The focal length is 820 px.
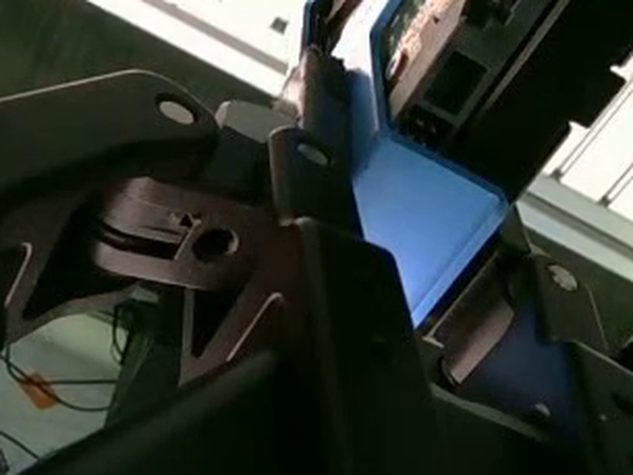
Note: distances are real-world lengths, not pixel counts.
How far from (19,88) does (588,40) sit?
136.8cm

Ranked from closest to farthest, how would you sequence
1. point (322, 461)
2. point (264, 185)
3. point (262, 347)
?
point (322, 461)
point (262, 347)
point (264, 185)

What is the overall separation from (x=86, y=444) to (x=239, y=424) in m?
0.014

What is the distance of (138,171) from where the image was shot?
0.100 meters

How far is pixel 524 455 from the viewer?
0.091 m

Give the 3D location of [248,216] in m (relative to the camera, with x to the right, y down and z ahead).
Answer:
(-0.009, -0.003, 0.109)

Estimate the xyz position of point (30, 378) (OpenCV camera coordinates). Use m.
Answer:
(-0.526, 0.259, 1.532)

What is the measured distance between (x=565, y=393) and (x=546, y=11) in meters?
0.055

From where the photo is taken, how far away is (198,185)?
0.106 m

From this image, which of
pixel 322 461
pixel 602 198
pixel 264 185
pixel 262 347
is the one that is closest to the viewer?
pixel 322 461

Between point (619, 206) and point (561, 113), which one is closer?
point (561, 113)

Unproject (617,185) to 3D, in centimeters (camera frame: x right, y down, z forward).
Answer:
(19.2, -3.3, 51.8)

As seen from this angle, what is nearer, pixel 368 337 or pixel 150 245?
pixel 368 337

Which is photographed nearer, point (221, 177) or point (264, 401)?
point (264, 401)

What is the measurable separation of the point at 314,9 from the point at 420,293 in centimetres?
11.3

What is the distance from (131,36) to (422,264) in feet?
4.122

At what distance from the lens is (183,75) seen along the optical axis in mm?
1345

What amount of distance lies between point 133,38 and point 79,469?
1318 mm

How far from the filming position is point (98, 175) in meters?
0.095

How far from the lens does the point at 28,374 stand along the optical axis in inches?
60.36

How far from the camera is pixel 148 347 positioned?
132.3cm

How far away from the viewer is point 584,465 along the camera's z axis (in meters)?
0.088

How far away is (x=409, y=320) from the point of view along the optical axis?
9.0 centimetres
